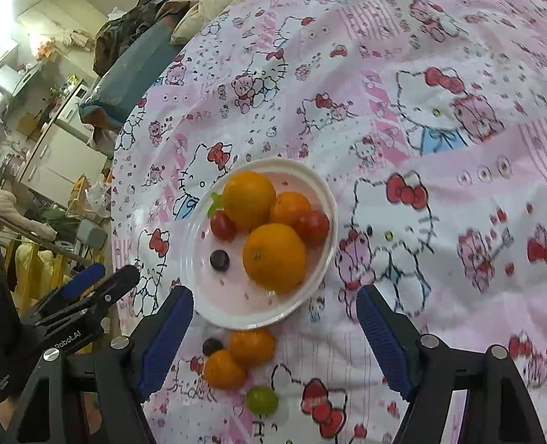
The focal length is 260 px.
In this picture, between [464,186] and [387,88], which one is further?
[387,88]

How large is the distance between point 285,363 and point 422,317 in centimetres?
13.1

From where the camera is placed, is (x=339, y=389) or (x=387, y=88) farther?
(x=387, y=88)

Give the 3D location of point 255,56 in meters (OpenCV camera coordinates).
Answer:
(-0.032, -0.296, 0.403)

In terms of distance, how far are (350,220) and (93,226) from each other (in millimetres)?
1996

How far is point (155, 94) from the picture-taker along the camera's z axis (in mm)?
463

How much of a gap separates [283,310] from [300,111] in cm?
23.9

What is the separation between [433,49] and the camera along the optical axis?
242mm

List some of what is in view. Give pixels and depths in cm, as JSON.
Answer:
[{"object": "loose mandarins", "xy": [252, 346], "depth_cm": 22.3}, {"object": "plate", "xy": [200, 291], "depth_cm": 28.9}]

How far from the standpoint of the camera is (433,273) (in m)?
0.179

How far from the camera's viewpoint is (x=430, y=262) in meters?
0.182

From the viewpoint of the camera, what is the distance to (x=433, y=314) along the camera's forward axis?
173mm

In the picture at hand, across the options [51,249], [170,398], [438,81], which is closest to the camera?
[438,81]

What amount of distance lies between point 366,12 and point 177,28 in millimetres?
601

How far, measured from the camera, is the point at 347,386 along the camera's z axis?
7.18 inches

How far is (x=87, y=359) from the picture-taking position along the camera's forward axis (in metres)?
0.063

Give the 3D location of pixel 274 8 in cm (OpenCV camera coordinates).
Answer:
(0.3, -48.6, 45.4)

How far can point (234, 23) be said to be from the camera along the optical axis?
1.692ft
